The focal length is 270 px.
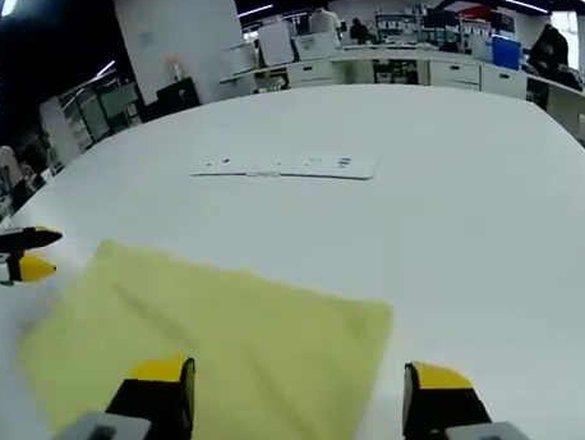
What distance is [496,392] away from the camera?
10.2 centimetres

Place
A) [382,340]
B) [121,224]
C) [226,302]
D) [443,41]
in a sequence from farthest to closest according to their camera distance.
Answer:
1. [443,41]
2. [121,224]
3. [226,302]
4. [382,340]

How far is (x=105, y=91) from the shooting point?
14.382 feet

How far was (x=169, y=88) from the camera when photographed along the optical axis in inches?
89.26

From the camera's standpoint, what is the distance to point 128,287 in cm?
24.0

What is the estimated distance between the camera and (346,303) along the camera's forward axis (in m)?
0.183

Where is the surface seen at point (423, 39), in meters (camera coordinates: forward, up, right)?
(4.098, 3.723, 2.608)

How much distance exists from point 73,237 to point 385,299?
20.75 inches

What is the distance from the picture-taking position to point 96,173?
2.382 feet

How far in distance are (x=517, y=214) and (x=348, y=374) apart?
239mm

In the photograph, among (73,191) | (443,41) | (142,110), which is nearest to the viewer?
(73,191)

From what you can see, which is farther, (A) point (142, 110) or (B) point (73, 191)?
(A) point (142, 110)

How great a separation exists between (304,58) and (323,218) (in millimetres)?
2217

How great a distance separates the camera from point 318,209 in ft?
0.931

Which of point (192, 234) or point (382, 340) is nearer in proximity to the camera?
point (382, 340)

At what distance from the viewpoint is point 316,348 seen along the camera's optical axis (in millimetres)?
157

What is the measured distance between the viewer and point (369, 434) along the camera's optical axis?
0.358 feet

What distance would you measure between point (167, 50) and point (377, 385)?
10.166 feet

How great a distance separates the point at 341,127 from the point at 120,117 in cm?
594.1

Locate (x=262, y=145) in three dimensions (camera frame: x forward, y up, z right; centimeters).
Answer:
(47.1, 13.5, -5.4)

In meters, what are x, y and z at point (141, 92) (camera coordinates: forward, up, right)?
(2.599, 1.550, -1.790)

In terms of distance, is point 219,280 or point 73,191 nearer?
point 219,280

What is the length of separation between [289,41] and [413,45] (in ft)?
11.190
